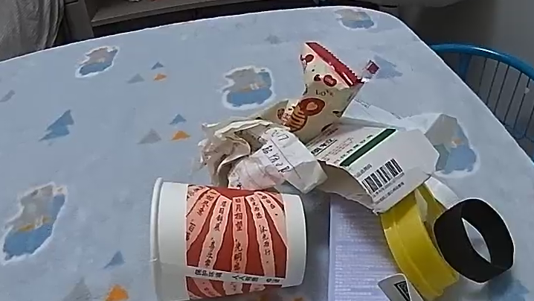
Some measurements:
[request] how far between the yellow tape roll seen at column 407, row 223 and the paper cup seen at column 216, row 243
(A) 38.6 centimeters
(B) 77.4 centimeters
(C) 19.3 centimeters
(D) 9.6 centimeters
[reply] D
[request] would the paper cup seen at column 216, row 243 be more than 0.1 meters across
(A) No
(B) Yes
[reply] A
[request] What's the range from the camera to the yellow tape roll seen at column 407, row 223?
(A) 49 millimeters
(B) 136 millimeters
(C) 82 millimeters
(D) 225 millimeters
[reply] D
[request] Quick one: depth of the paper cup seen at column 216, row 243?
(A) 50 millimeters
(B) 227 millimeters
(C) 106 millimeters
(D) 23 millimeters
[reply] B
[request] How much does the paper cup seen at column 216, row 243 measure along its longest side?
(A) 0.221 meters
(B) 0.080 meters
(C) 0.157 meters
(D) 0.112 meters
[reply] B
